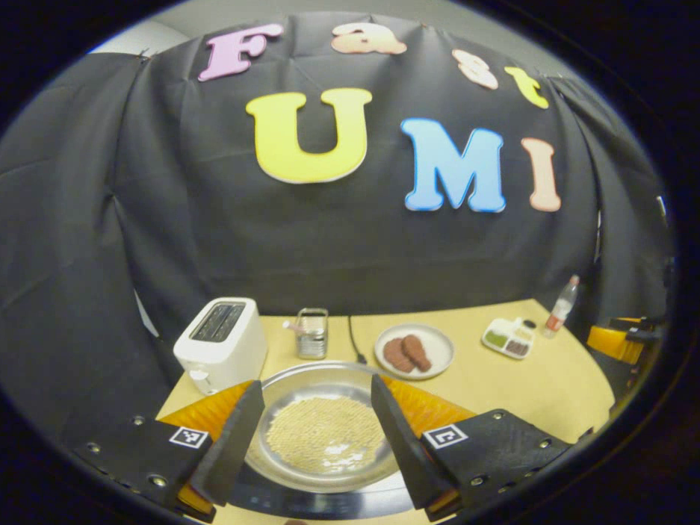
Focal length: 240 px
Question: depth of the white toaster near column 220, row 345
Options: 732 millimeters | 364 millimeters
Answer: 364 millimeters

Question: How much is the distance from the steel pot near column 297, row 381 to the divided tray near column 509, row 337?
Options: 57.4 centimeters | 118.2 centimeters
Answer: 57.4 centimeters

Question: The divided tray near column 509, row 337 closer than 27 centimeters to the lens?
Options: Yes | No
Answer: No

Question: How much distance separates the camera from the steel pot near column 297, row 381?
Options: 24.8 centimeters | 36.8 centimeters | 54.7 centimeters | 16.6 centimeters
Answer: 36.8 centimeters

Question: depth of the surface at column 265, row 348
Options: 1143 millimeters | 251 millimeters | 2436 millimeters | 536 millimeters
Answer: 536 millimeters

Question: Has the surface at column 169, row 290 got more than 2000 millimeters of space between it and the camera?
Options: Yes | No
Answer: No

